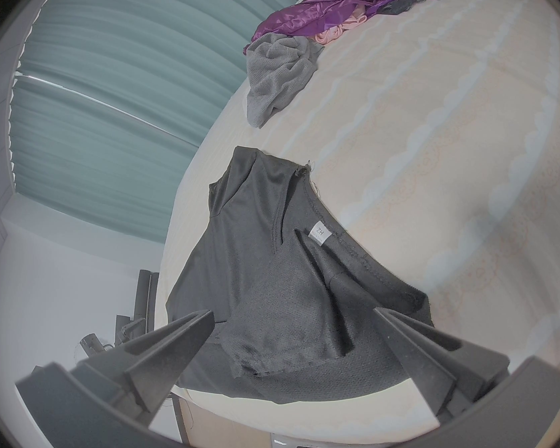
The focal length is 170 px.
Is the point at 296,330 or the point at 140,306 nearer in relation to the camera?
the point at 296,330

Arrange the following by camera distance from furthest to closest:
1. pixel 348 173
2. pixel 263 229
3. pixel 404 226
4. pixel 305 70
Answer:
pixel 305 70
pixel 263 229
pixel 348 173
pixel 404 226

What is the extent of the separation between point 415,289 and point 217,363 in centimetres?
27.4

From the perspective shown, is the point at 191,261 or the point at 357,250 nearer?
the point at 357,250

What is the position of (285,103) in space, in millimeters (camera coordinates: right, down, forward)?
(9, -227, 288)

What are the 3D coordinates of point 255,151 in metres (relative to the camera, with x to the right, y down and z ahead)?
(-0.043, -0.128, 0.291)

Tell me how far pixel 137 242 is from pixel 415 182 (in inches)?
118.64

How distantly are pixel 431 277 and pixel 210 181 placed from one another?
550 mm

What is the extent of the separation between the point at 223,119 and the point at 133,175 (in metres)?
1.473

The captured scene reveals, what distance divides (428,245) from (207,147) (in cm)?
97.6

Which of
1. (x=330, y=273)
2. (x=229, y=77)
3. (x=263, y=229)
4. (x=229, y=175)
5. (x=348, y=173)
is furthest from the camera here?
(x=229, y=77)

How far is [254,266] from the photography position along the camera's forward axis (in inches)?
8.35

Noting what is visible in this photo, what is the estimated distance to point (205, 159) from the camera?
28.80 inches

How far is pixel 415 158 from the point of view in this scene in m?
0.106

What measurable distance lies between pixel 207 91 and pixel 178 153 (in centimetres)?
66.1

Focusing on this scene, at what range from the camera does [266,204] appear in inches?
8.85

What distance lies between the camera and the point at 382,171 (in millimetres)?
126

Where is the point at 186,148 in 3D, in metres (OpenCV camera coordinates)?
(-0.919, -0.744, 1.509)

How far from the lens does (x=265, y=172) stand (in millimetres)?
248

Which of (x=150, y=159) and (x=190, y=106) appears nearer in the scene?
(x=190, y=106)

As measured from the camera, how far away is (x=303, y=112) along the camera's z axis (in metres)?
0.239

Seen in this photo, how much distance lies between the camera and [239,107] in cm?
60.4

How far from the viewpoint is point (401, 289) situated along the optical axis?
0.301 feet
